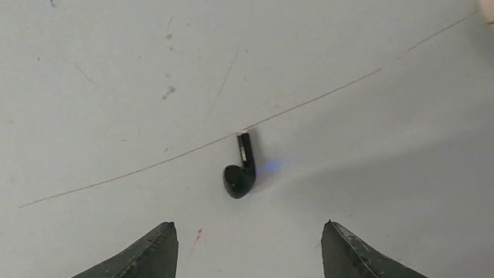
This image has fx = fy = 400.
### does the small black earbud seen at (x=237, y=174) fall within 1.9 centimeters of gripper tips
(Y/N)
N

